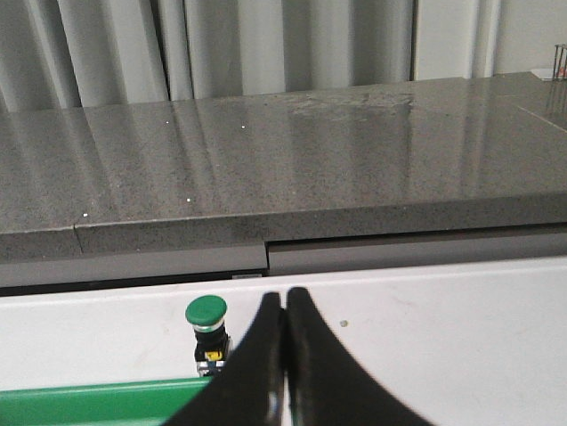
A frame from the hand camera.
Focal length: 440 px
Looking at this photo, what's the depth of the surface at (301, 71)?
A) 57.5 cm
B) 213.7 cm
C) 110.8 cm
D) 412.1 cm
C
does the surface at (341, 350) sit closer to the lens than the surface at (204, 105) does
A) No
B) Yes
B
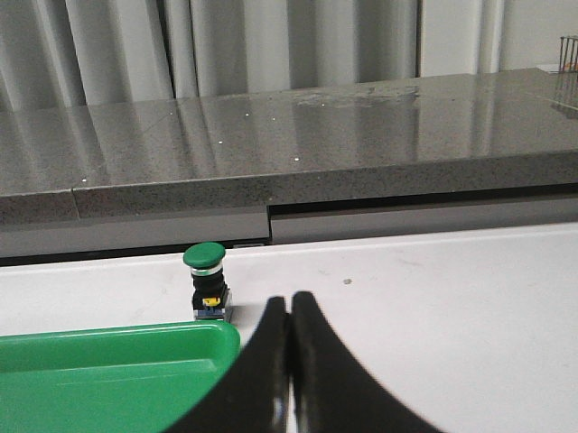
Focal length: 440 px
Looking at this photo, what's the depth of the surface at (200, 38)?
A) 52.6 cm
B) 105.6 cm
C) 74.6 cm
B
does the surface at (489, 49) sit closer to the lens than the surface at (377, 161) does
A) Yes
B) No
B
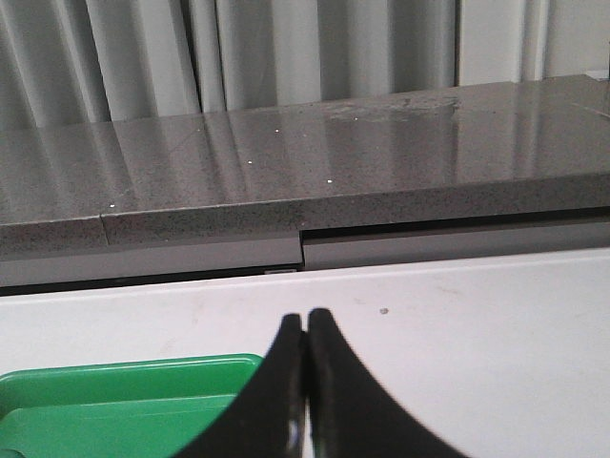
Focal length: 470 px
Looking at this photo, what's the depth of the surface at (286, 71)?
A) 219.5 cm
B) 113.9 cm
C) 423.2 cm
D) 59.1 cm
B
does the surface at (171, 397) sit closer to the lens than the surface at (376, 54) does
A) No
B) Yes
B
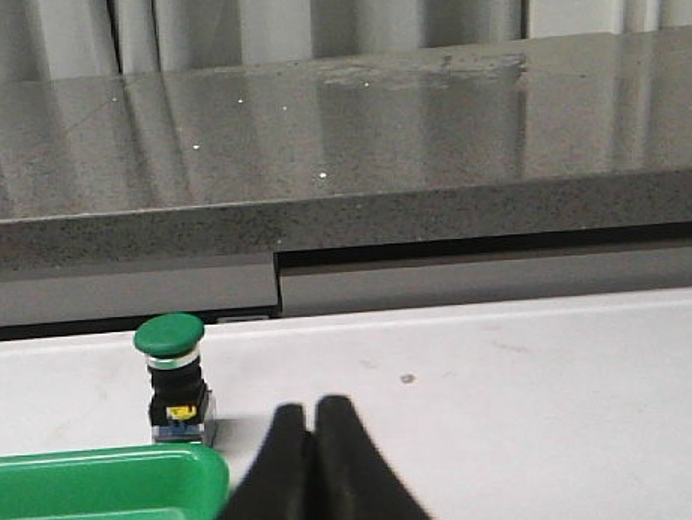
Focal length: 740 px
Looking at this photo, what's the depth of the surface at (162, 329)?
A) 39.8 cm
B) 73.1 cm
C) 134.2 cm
A
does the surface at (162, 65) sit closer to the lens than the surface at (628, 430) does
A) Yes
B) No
B
